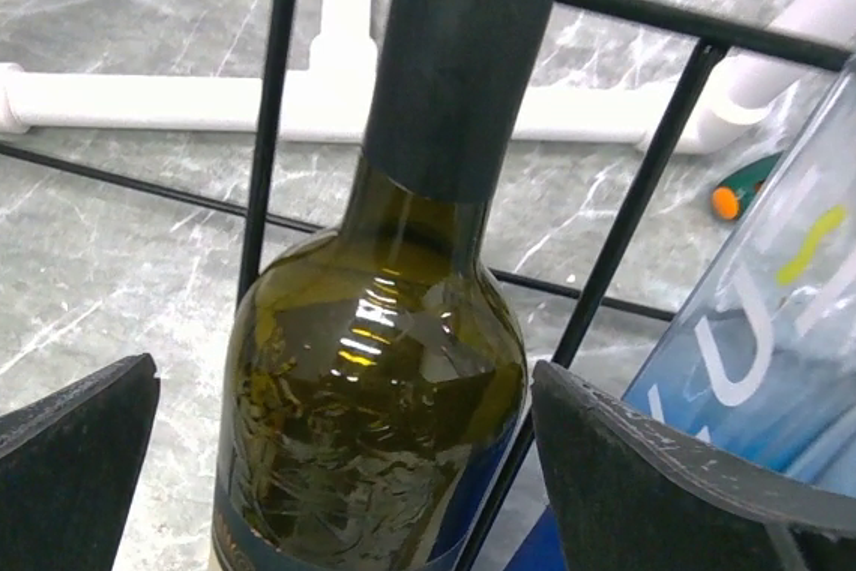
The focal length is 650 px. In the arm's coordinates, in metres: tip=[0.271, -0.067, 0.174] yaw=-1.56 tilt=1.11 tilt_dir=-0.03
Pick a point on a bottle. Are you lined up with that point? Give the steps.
Bottle: at (377, 353)
Going straight down, the gripper lands at: (342, 374)
Error right in the image ≈ 0.007 m
Error up in the image ≈ 0.003 m
Image right, in the arm's axes = (cos(yaw), sin(yaw)) = (cos(-1.56), sin(-1.56)) = (0.011, -1.000)
Image up, in the arm's axes = (-sin(yaw), cos(yaw)) = (1.000, 0.011)
Move = error right × image right + error up × image up = 0.007 × (0.011, -1.000) + 0.003 × (1.000, 0.011) = (0.003, -0.007) m
Goal = tip + move = (0.271, -0.067) + (0.003, -0.007) = (0.274, -0.074) m
Length of the move = √(0.003² + (-0.007)²) = 0.008 m
Lined up (within 0.02 m)? 0.008 < 0.02, so yes
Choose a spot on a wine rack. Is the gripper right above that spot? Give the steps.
Wine rack: at (723, 35)
Going straight down, the gripper lands at: (342, 374)
Error right in the image ≈ 0.070 m
Error up in the image ≈ 0.059 m
Image right, in the arm's axes = (cos(yaw), sin(yaw)) = (cos(-1.56), sin(-1.56)) = (0.011, -1.000)
Image up, in the arm's axes = (-sin(yaw), cos(yaw)) = (1.000, 0.011)
Move = error right × image right + error up × image up = 0.070 × (0.011, -1.000) + 0.059 × (1.000, 0.011) = (0.060, -0.069) m
Goal = tip + move = (0.271, -0.067) + (0.060, -0.069) = (0.331, -0.136) m
Length of the move = √(0.060² + (-0.069)²) = 0.091 m
Lined up (within 0.02 m)? 0.091 ≥ 0.02, so no
